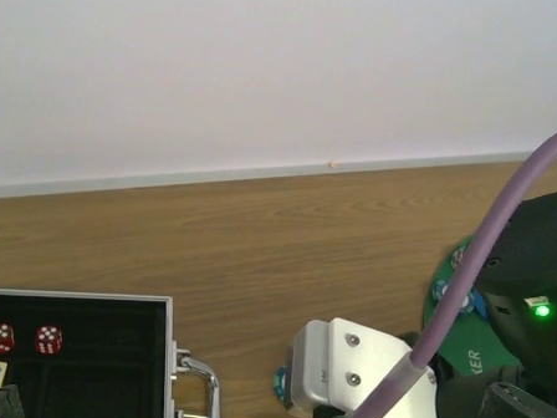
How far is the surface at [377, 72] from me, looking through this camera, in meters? The depth is 0.570 m.
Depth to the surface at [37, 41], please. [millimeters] The camera is 415 mm from the surface at [37, 41].
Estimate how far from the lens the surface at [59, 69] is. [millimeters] 437 mm.
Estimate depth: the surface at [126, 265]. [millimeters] The depth is 439 mm.
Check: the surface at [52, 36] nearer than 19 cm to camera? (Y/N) N
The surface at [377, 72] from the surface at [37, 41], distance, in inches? That's roughly 13.9 in.
